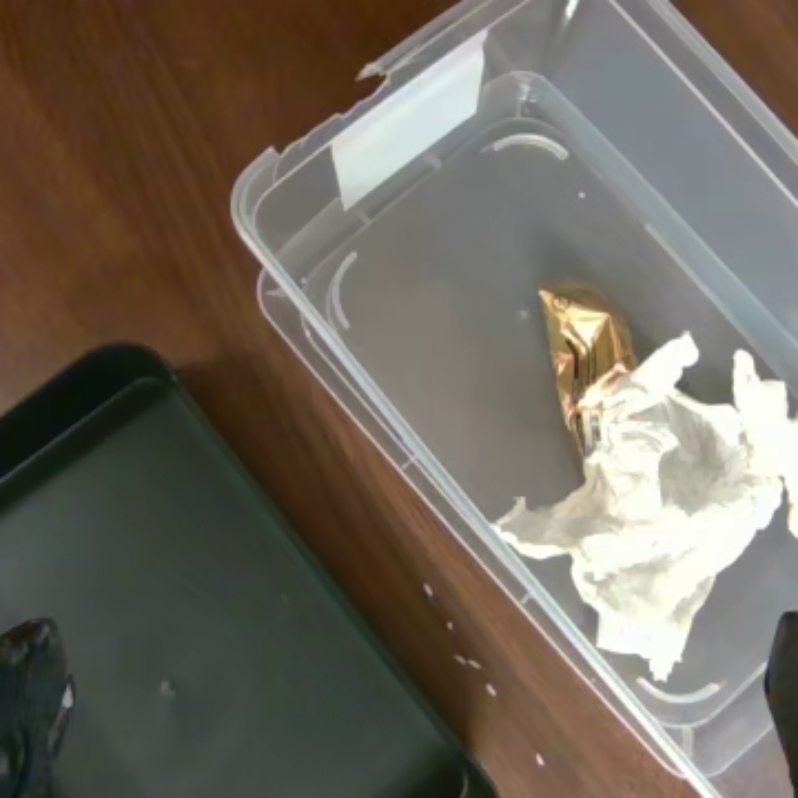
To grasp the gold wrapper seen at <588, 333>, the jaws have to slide right.
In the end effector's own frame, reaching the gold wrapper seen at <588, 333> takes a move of 7.5 cm right, 4.6 cm down and 24.2 cm forward.
